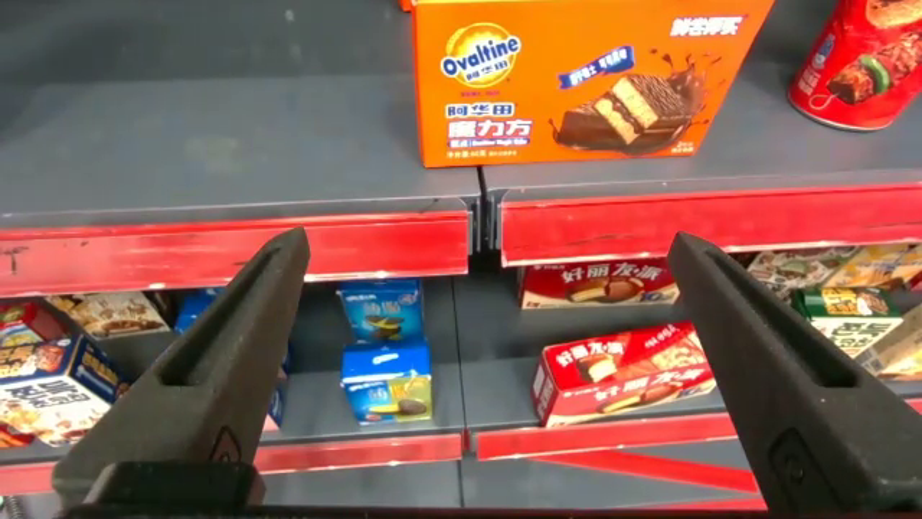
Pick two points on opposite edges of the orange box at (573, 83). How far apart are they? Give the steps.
Actual size ~ 17.5 cm
Endpoints: (415, 83), (731, 83)
Size in the image = 731 - 415 = 316 px
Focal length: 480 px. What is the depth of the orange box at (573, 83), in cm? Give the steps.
Depth = focal length * actual size / size in the image = 480 * 17.5 / 316 = 26.6 cm
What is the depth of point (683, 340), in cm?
53.0
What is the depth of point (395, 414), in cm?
54.3
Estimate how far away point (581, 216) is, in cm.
30.1
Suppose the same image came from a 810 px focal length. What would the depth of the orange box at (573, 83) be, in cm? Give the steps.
Depth = focal length * actual size / size in the image = 810 * 17.5 / 316 = 44.9 cm
